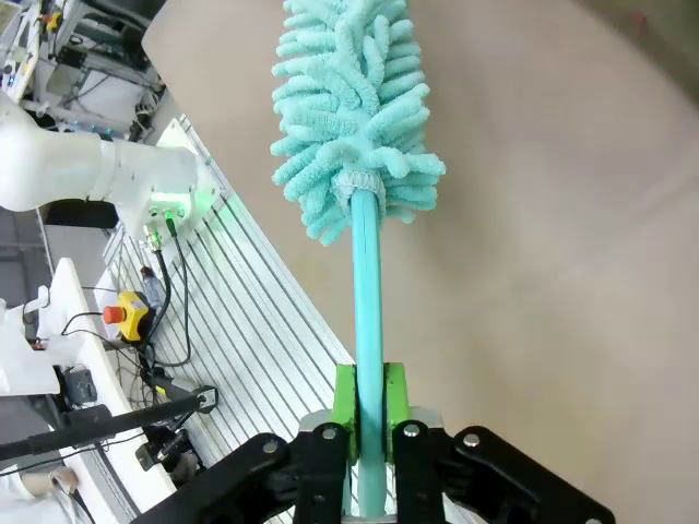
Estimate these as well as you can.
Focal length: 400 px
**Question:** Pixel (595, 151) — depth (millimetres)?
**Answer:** 276

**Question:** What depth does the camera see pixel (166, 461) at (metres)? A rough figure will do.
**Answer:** 0.66

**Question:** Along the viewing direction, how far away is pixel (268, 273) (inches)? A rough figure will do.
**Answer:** 24

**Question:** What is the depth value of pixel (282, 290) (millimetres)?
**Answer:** 600

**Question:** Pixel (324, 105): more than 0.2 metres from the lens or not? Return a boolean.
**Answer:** false

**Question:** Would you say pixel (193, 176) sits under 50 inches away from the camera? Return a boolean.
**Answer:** true

